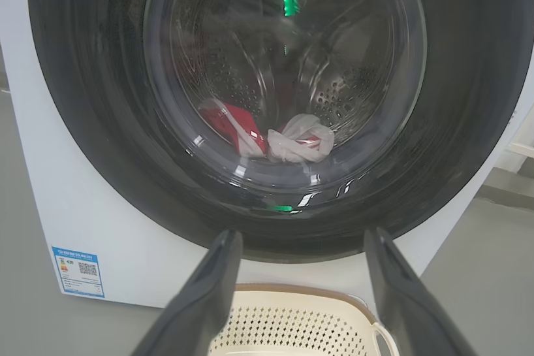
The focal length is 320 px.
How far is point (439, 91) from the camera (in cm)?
33.7
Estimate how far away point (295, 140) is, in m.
0.480
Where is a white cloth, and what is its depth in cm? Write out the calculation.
Pixel: (303, 129)
Opposite edges: (267, 138), (333, 138)
Size in pixels = 333 - 267 = 66 px
Physical size ~ 9.9 cm
Depth = focal length * physical size / size in pixels = 320 * 9.9 / 66 = 48.0 cm
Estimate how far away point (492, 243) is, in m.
1.013
